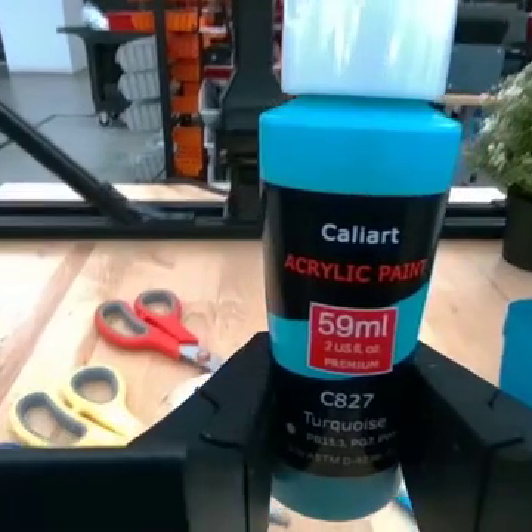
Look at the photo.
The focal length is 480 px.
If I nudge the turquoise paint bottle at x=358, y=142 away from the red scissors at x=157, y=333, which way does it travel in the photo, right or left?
right

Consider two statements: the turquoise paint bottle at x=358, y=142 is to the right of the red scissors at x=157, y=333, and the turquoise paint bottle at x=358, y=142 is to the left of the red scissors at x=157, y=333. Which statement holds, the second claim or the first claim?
the first claim

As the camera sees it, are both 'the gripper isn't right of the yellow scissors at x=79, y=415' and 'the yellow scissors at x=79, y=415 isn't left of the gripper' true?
no

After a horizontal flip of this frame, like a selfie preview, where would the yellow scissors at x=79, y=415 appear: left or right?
right

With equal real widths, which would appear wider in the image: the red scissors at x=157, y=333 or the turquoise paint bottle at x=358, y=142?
the turquoise paint bottle

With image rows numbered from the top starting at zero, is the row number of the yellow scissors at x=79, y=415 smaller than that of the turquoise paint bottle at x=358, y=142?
no

